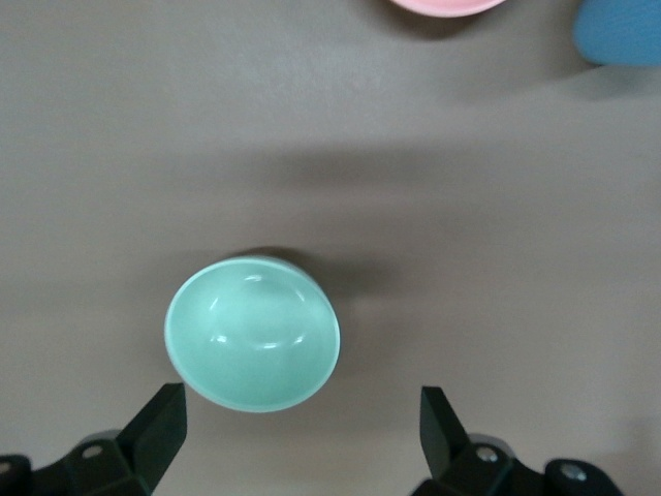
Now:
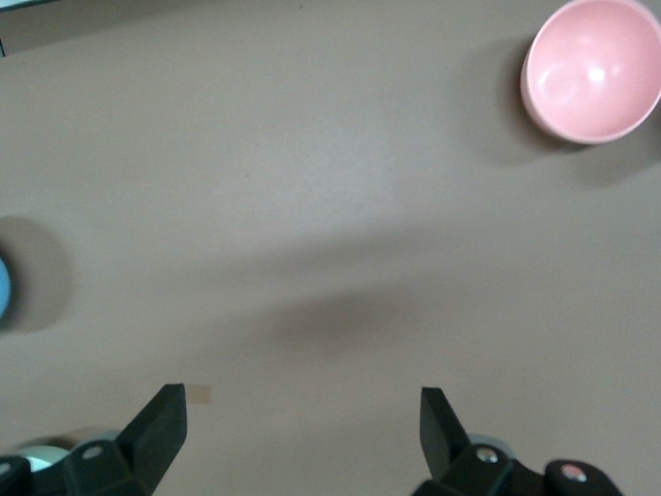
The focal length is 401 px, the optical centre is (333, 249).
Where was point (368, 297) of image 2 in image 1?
[111, 202]
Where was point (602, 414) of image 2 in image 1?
[405, 396]
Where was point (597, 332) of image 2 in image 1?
[417, 301]
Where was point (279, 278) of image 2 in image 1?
out of view
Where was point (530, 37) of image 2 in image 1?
out of view
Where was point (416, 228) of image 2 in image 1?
[182, 116]
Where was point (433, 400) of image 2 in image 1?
on the gripper
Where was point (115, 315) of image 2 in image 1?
out of view
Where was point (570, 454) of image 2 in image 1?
[359, 431]
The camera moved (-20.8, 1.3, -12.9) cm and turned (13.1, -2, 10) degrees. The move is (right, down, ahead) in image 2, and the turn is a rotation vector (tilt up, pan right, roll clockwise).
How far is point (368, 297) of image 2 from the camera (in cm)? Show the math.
In image 1: (111, 202)
Lens distortion: small
With the camera's turn undone = (111, 202) rotated by (-13.1, 2, -10) degrees = (130, 332)
Shift in x = 130 - 368 = -238 px
Pixels from centre = 130 - 333 = -203 px
Depth = (focal length · move right - pixels from centre · move ahead) / shift = (401 · (-20.8) - (-203) · (-12.9)) / (-238) = (-8340.8 - 2618.7) / (-238) = -10959.5 / (-238) = 46.0 cm
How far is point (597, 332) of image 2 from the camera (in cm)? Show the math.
In image 1: (417, 301)
Lens distortion: small
With the camera's turn undone = (417, 301) rotated by (-13.1, 2, -10) degrees = (453, 381)
Shift in x = 453 - 597 = -144 px
Pixels from centre = 453 - 333 = 120 px
Depth = (focal length · move right - pixels from centre · move ahead) / shift = (401 · (-20.8) - 120 · (-12.9)) / (-144) = (-8340.8 - (-1548)) / (-144) = -6792.8 / (-144) = 47.2 cm
